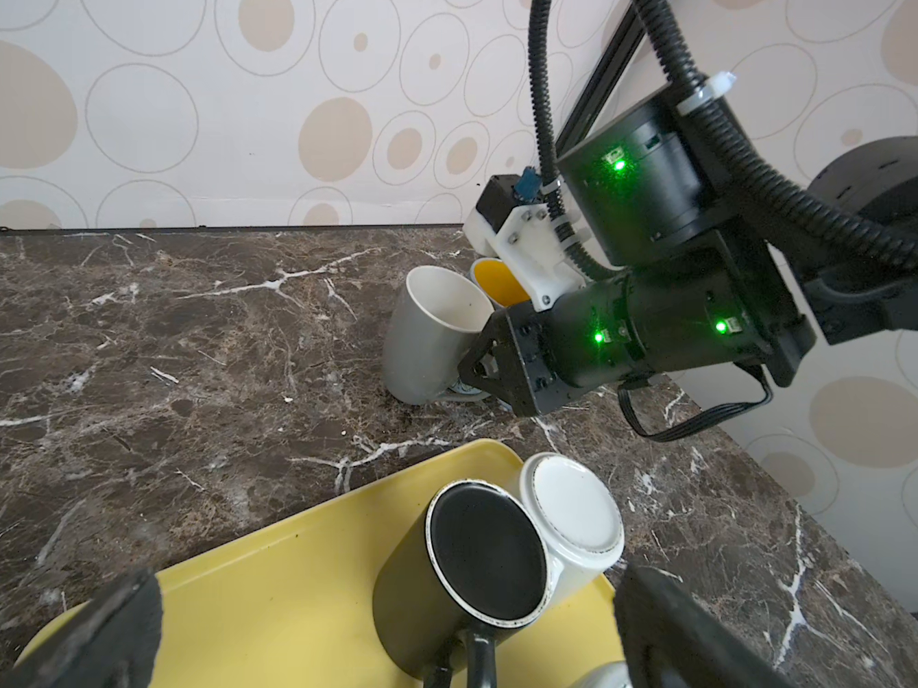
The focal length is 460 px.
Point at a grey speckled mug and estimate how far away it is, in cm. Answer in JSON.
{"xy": [426, 373], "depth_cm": 39.0}
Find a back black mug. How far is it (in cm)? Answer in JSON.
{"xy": [463, 576], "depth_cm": 24.8}
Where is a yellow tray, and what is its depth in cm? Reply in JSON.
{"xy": [271, 665], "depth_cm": 27.3}
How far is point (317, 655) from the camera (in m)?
0.285
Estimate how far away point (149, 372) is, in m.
0.385
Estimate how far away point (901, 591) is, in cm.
54.7
